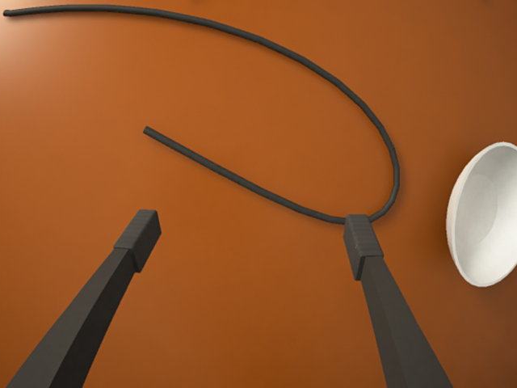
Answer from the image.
<question>how much to nudge the hand left or right for point (503, 308)</question>
<answer>10.9 inches right</answer>
<question>how far should the hand go to the side and up or down to be in front of point (77, 119)</question>
<answer>4.9 inches left, 0.9 inches up</answer>
<question>Which is nearer to the fingers' tips: the bowl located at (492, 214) or point (346, 154)?</question>
<answer>point (346, 154)</answer>
<question>If I want the jaws centered on point (503, 308) vertically in the wrist view, how far up or down do I go?</question>
<answer>7.7 inches down</answer>
